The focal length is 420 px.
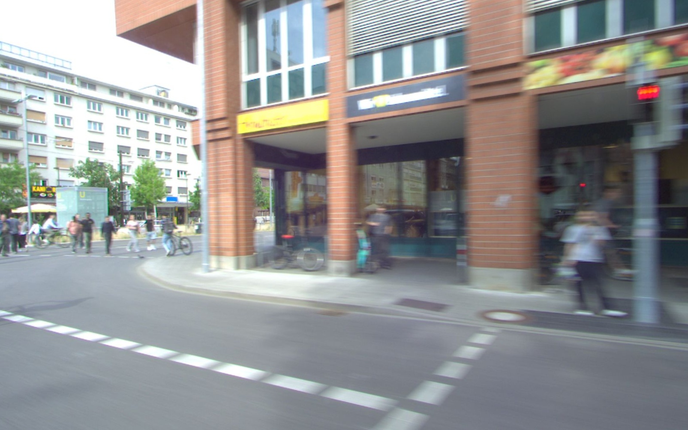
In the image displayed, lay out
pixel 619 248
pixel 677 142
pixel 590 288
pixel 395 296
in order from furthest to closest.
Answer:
pixel 619 248 > pixel 395 296 > pixel 590 288 > pixel 677 142

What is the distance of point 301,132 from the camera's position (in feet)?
37.0

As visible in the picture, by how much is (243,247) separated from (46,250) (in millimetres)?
14450

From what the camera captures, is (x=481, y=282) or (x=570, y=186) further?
(x=570, y=186)

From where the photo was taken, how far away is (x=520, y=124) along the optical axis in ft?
26.9

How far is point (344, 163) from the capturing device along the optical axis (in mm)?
10340

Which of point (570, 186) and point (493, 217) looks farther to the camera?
point (570, 186)

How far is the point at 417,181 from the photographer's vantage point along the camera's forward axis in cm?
1356

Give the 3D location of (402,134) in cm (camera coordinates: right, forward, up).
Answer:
(164, 1191, 217)

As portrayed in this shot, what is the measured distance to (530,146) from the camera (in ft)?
27.3

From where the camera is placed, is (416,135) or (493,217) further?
(416,135)

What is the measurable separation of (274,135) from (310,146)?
2.09 meters

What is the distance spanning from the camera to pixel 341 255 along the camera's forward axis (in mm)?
10376

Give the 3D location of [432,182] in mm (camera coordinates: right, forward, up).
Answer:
(3284, 15885, 1146)

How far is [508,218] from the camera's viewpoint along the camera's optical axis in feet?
27.2

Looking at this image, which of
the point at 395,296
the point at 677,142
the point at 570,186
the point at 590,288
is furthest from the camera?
the point at 570,186

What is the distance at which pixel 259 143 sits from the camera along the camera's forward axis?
1280cm

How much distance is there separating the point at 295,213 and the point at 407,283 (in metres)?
7.40

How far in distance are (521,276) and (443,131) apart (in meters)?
4.78

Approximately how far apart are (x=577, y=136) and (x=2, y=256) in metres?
21.7

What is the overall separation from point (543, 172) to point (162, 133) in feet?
224

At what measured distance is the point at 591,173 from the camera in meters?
11.3

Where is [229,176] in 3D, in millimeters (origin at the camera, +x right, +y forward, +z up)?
(-3232, 11837, 1035)
